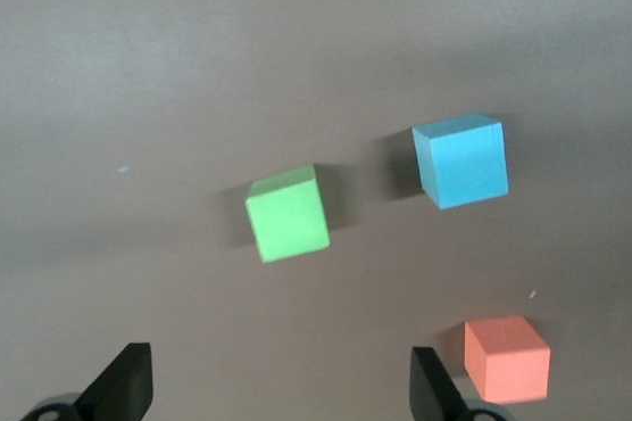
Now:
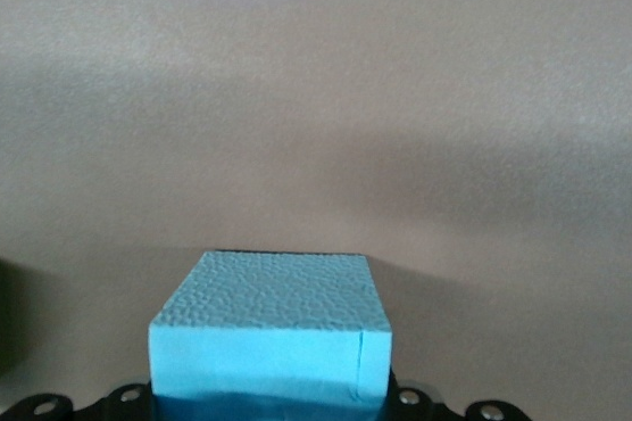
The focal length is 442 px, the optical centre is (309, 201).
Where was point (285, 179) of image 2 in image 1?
[432, 96]
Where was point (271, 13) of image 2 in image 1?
[414, 34]
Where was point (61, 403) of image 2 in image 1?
on the gripper
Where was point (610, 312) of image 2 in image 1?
[566, 111]
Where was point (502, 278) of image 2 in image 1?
[523, 110]
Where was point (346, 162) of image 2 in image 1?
[454, 83]
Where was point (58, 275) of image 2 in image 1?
[347, 164]
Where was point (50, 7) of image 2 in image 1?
[327, 56]
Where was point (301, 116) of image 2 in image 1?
[433, 70]
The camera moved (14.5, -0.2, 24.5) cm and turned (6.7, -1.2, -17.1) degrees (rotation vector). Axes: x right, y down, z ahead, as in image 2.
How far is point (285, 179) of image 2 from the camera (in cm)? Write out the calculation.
In image 1: (432, 96)
Lens distortion: small
With the camera's turn undone = (432, 96) rotated by (-6.7, 1.2, 17.1) degrees = (458, 190)
Shift in x = 458 − 285 = 173 px
Pixels from centre = 458 − 309 = 149 px
Depth = (focal length × move right − pixels from centre × move ahead) ÷ shift = (442 × 14.5 − 149 × 24.5) ÷ 173 = (6409 − 3650.5) ÷ 173 = 2758.5 ÷ 173 = 15.9 cm
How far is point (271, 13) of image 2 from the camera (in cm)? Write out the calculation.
In image 1: (414, 34)
Lens distortion: small
With the camera's turn undone = (414, 34) rotated by (-6.7, 1.2, 17.1) degrees = (456, 127)
Shift in x = 456 − 271 = 185 px
Pixels from centre = 456 − 309 = 147 px
Depth = (focal length × move right − pixels from centre × move ahead) ÷ shift = (442 × 14.5 − 147 × 24.5) ÷ 185 = (6409 − 3601.5) ÷ 185 = 2807.5 ÷ 185 = 15.2 cm
